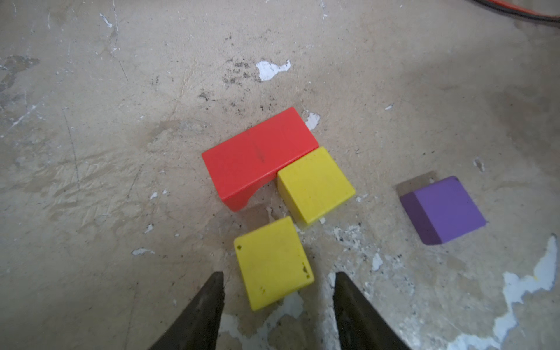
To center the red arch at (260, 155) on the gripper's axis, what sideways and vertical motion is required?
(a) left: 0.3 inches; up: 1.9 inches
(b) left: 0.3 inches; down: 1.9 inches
a
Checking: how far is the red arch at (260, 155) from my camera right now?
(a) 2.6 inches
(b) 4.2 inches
b
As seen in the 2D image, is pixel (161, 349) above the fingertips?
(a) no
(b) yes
a
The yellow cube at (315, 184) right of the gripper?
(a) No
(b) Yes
b
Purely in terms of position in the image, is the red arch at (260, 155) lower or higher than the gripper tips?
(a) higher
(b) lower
a
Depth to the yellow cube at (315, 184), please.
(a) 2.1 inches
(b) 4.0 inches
b
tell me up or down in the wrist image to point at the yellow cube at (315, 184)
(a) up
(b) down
a
